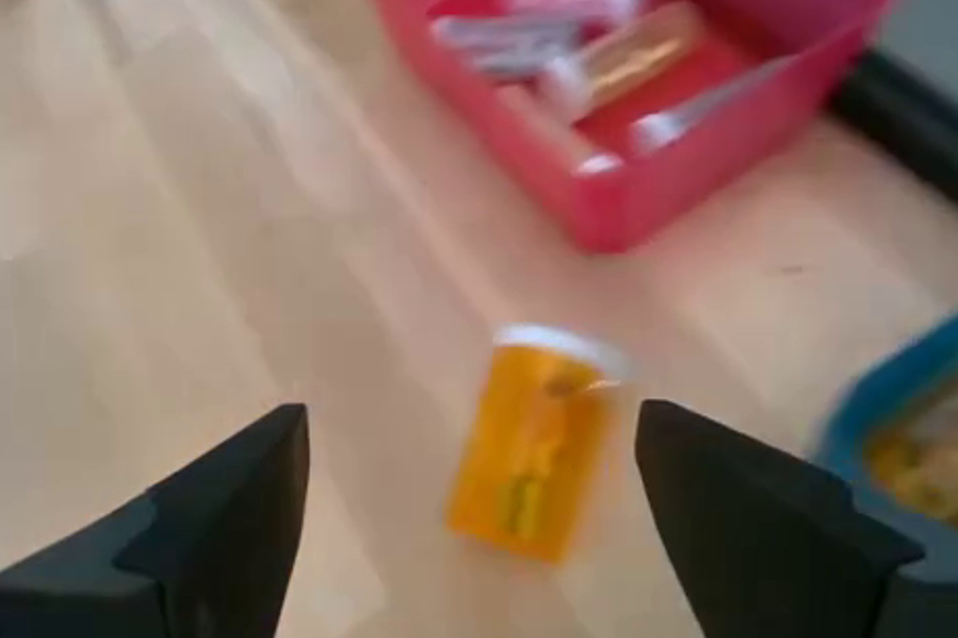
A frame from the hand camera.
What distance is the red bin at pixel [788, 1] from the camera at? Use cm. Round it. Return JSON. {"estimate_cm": 26}
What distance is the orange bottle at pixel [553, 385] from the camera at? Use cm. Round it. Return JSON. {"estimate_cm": 22}
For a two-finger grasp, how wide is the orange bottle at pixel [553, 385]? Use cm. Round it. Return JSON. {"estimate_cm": 4}
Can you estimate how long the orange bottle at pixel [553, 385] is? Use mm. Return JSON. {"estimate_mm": 79}
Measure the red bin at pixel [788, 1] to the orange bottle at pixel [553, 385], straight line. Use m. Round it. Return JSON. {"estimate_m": 0.18}
